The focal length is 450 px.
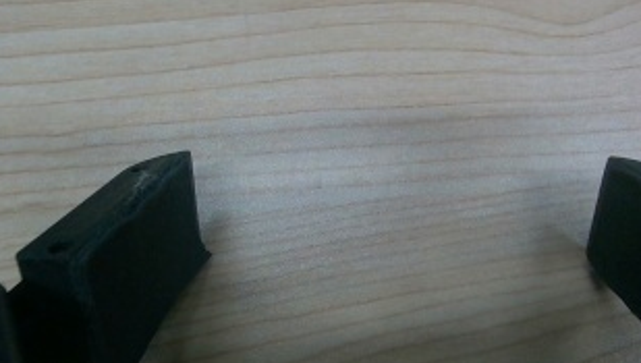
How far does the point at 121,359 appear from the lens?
0.069 meters

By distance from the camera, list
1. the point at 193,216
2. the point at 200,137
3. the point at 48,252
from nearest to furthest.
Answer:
the point at 48,252
the point at 193,216
the point at 200,137

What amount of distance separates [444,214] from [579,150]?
0.125ft

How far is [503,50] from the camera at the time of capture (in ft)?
0.382

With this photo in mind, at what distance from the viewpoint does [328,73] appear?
4.57 inches

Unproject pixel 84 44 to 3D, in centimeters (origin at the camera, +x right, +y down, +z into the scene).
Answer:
(-6.4, -3.7, 12.4)

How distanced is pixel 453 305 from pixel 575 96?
6.3cm

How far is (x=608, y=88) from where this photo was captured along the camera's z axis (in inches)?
4.35

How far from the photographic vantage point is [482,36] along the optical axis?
119mm

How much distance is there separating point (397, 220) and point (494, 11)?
6.9 cm

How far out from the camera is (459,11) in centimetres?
12.2

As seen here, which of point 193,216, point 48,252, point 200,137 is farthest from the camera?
point 200,137

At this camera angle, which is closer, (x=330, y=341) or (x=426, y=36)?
(x=330, y=341)

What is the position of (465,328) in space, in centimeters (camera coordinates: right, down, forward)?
(2.9, 3.0, 9.0)

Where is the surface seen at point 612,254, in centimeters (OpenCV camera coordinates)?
(5.4, 1.3, 7.9)

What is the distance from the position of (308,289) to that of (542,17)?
0.321 feet

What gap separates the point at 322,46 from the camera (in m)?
0.120

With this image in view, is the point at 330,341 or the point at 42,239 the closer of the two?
the point at 42,239

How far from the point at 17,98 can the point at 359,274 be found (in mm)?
97

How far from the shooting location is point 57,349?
0.214 ft

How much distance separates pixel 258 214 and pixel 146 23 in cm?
6.6

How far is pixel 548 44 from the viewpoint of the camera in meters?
0.117

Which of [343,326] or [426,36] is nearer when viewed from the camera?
[343,326]
